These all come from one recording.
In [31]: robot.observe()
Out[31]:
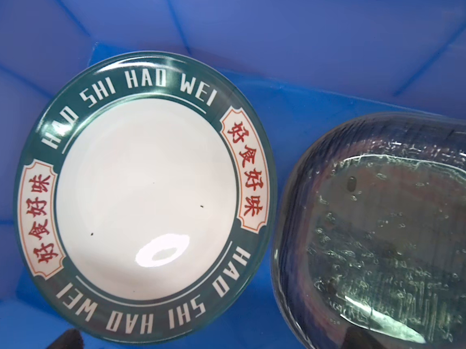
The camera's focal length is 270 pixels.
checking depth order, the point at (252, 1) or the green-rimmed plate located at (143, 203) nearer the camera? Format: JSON {"estimate": "point at (252, 1)"}
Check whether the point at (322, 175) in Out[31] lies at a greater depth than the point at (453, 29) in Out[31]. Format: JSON {"estimate": true}
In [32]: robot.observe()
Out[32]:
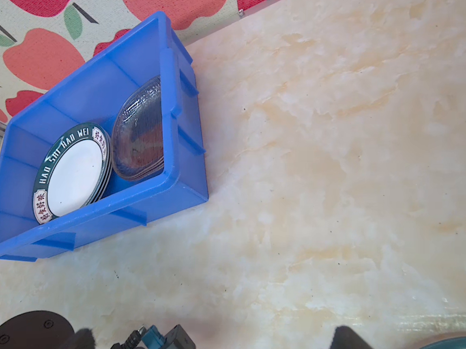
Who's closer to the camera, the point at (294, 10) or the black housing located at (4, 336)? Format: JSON {"estimate": "black housing located at (4, 336)"}
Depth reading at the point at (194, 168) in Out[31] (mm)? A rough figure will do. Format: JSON {"estimate_mm": 189}
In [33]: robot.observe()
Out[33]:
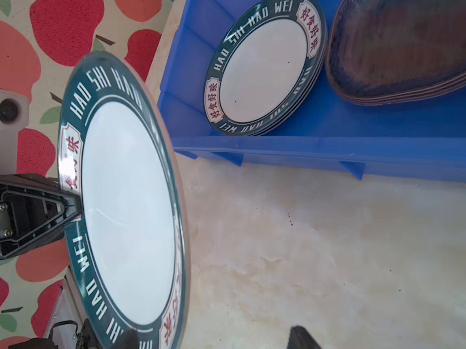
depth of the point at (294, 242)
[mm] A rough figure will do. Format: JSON {"estimate_mm": 295}
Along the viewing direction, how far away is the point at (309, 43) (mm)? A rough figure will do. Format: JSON {"estimate_mm": 317}
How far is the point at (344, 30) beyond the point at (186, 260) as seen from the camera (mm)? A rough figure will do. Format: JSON {"estimate_mm": 189}
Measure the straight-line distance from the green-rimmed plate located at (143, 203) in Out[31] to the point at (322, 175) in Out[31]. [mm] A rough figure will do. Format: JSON {"estimate_mm": 121}
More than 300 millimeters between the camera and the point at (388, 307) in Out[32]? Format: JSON {"estimate": false}
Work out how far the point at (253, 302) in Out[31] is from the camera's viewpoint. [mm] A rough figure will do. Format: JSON {"estimate_mm": 190}
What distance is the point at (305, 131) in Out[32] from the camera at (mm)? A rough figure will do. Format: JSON {"estimate_mm": 321}
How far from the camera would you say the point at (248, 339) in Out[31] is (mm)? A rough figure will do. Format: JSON {"estimate_mm": 186}
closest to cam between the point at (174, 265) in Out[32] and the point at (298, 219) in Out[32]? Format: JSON {"estimate": "point at (298, 219) in Out[32]"}
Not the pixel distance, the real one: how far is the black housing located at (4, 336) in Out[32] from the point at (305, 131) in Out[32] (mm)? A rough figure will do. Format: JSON {"estimate_mm": 319}
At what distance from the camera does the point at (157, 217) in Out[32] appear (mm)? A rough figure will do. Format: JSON {"estimate_mm": 355}
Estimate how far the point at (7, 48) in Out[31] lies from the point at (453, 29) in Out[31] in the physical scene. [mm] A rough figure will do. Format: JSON {"estimate_mm": 244}
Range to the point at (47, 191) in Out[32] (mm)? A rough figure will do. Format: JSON {"estimate_mm": 459}
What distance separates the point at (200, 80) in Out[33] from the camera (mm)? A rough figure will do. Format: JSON {"estimate_mm": 414}
